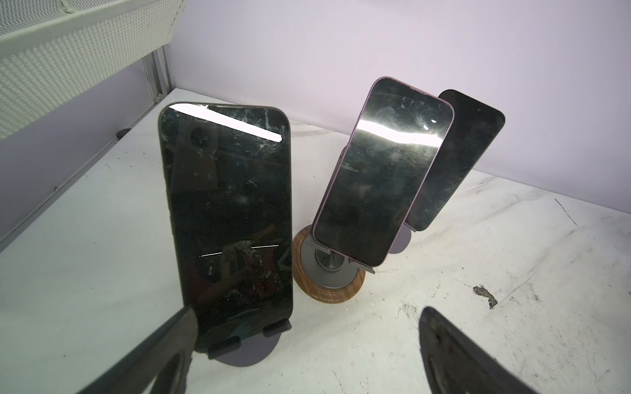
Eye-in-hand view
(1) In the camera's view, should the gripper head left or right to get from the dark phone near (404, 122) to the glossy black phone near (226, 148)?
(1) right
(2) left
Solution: (2)
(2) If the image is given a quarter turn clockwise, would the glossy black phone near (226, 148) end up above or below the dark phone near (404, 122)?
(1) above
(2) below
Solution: (1)
